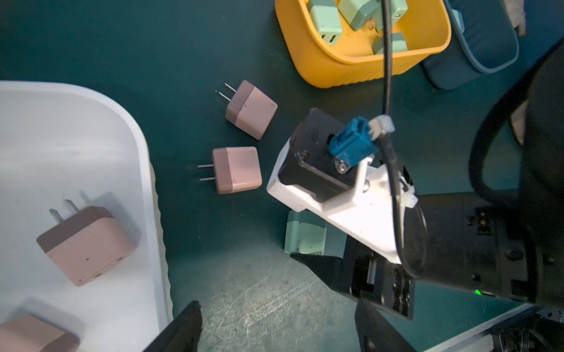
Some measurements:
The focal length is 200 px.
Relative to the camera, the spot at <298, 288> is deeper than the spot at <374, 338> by 14.9 cm.
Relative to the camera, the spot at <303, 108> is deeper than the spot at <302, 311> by 3.4 cm.
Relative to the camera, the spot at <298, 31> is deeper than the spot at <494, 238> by 11.3 cm.
